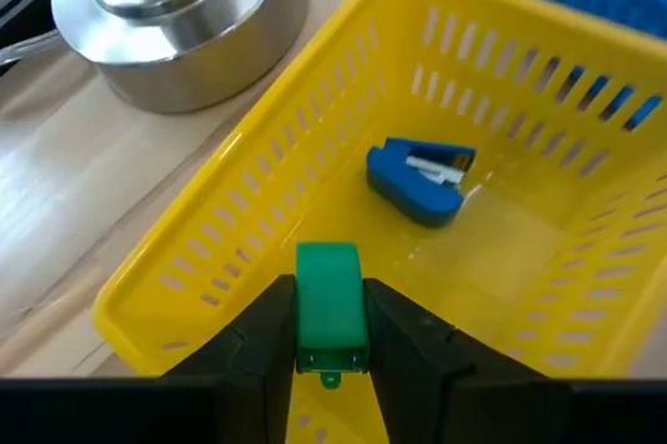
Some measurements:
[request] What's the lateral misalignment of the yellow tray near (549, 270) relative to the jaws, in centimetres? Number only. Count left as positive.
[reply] -8.2
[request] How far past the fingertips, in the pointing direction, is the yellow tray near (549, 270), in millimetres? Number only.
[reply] 32
